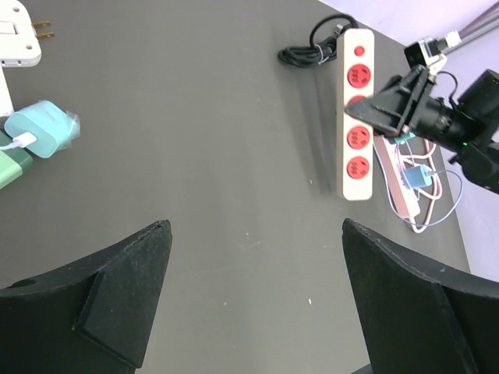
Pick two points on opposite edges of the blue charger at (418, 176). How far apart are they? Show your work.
Actual span ≈ 4.3 cm
Edge pixels: (416, 166), (421, 187)
Apparent span = √((421 − 416)² + (187 − 166)²) = 22 px
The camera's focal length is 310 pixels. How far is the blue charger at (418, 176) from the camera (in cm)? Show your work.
Depth = focal length × actual span / apparent span = 310 × 4.3 / 22 = 60.6 cm
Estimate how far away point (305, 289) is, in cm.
44.6
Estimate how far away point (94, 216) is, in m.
0.311
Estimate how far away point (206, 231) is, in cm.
37.8
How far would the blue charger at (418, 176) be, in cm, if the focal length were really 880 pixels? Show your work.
Depth = focal length × actual span / apparent span = 880 × 4.3 / 22 = 172.0 cm
